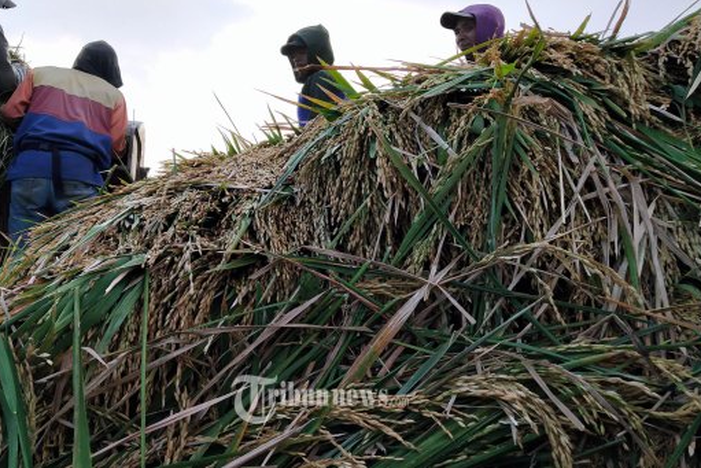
Compute the depth of the worker in striped shirt located at (x=63, y=135) in camera coordinates. In m, please. Digits only.
4.06
